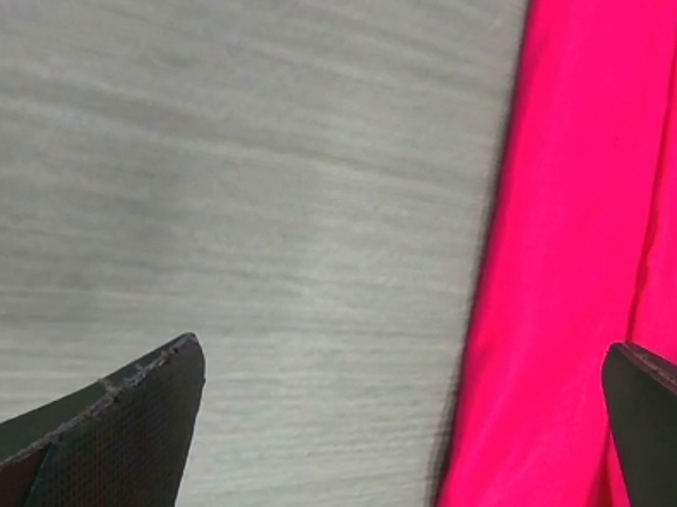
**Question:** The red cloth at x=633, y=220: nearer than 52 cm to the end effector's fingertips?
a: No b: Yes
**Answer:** b

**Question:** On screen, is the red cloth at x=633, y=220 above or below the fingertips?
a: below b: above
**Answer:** b

